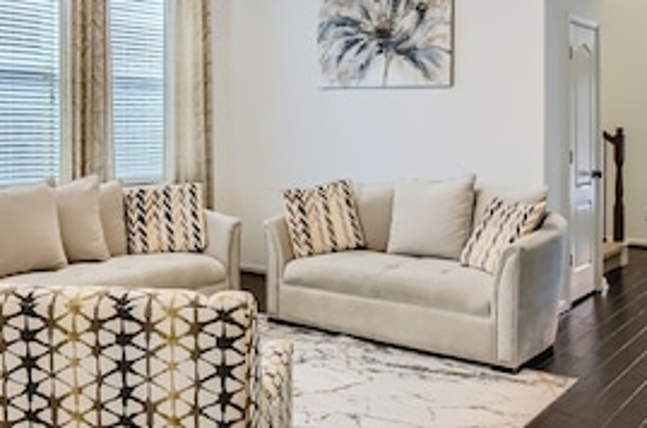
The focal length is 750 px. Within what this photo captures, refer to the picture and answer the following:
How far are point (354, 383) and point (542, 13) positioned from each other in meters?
2.72

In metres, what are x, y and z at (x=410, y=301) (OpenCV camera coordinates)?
(0.47, 0.48, 4.45)

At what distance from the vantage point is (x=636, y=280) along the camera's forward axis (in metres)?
6.65

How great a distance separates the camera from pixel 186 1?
599 centimetres

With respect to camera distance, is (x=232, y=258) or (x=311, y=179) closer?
(x=232, y=258)

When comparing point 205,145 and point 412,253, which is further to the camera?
point 205,145

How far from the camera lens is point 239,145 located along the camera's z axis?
6.60 m

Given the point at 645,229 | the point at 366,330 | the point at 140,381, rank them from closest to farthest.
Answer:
the point at 140,381, the point at 366,330, the point at 645,229

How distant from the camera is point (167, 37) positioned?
594 centimetres

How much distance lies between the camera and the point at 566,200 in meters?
5.45

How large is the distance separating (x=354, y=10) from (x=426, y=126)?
1.08 m

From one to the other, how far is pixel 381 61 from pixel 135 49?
1934 mm

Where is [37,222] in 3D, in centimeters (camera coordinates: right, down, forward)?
(-163, 4, 416)

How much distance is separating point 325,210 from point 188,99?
1.74 meters

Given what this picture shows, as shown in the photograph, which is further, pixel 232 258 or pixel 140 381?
pixel 232 258

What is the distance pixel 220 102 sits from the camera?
257 inches

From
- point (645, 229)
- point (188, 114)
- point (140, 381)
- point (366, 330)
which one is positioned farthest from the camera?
point (645, 229)

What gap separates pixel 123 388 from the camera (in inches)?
64.6

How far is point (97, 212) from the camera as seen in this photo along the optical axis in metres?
4.58

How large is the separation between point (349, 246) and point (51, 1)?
272cm

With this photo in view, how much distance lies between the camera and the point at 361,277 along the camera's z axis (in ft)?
15.1

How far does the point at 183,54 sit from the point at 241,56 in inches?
25.0

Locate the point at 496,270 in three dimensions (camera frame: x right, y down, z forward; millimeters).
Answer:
(908, 284, 4225)
